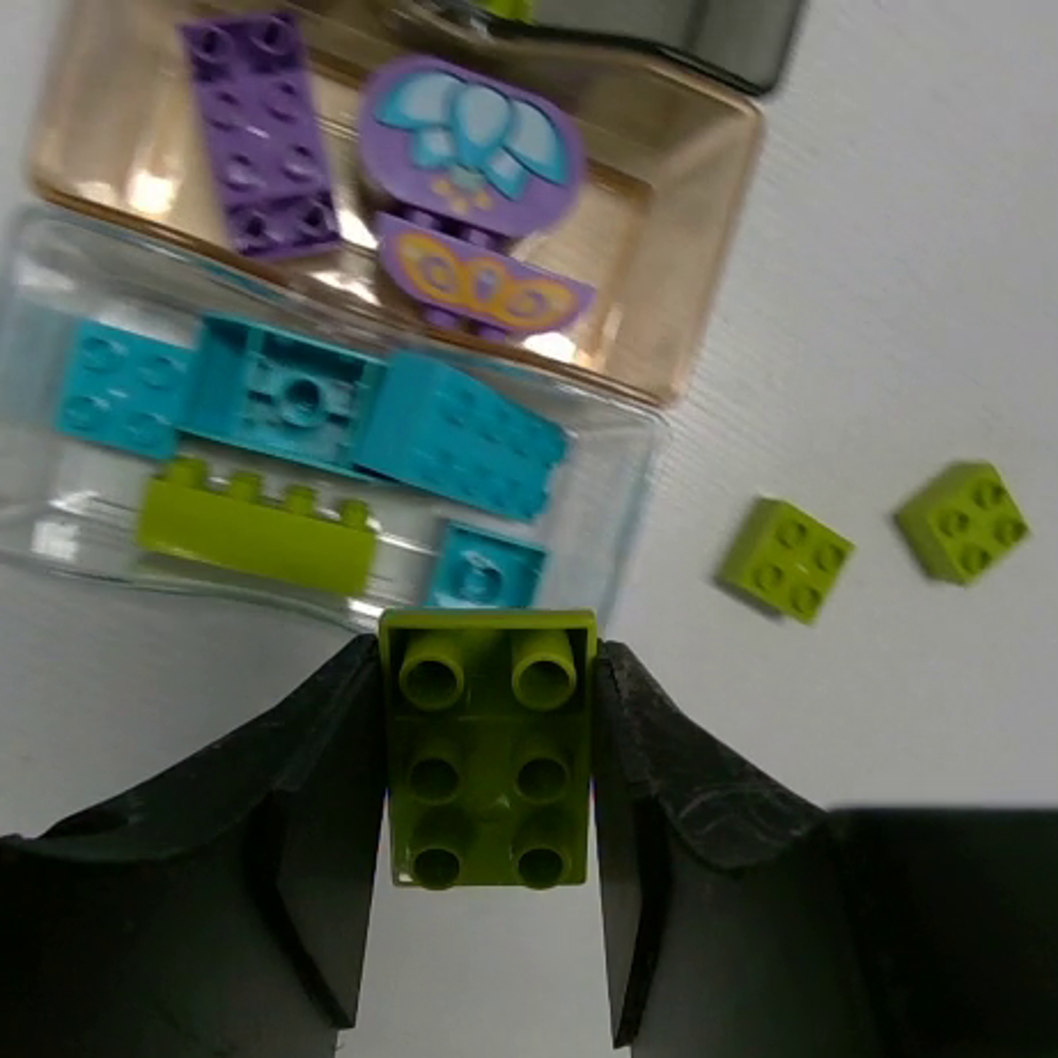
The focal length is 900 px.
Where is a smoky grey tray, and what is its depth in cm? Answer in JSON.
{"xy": [726, 35], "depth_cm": 25.6}
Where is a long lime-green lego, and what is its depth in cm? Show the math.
Location: (258, 522)
Endpoints: (142, 497), (374, 555)
Apparent span = √((374 - 142)² + (555 - 497)²) = 239 px
Physical span ≈ 6.3 cm
Depth = focal length · physical span / apparent span = 900 · 6.3 / 239 = 23.7 cm
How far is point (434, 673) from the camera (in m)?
0.138
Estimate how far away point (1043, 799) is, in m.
0.356
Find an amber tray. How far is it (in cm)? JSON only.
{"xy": [691, 207], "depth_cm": 25.4}
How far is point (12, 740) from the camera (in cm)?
27.1
